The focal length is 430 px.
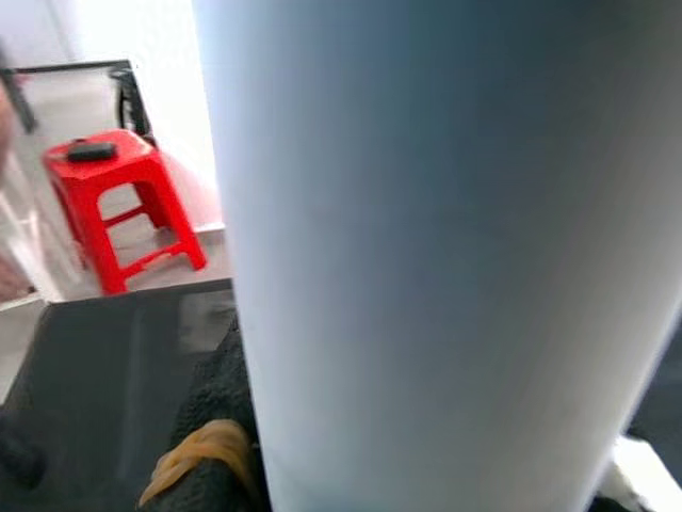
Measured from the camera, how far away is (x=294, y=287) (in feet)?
0.168

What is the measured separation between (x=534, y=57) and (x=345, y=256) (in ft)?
0.085

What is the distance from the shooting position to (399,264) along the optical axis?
46 mm

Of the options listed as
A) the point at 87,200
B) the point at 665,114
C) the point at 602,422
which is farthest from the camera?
the point at 87,200

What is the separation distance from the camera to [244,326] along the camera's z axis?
0.205 feet

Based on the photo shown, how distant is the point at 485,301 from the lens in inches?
1.84

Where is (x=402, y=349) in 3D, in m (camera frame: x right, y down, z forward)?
(0.007, 0.011, 0.050)

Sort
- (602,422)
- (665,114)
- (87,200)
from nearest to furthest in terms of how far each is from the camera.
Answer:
(665,114), (602,422), (87,200)

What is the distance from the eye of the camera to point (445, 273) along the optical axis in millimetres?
46

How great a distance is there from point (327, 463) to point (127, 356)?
0.255m

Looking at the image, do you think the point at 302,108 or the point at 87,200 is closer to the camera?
the point at 302,108

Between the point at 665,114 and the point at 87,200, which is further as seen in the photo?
the point at 87,200

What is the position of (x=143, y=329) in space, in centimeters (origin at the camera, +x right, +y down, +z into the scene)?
(-14.0, 5.3, 29.0)

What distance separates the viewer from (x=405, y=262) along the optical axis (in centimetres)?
4.6

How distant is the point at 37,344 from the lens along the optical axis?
284mm

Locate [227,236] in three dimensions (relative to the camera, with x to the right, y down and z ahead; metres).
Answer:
(-0.017, -0.002, 0.059)

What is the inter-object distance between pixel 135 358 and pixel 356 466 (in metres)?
0.253

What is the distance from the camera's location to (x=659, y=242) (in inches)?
1.81

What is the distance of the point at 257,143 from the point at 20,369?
312mm

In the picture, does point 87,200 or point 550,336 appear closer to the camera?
point 550,336

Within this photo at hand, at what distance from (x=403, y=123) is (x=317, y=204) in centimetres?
1.2

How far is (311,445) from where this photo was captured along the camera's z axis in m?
0.061
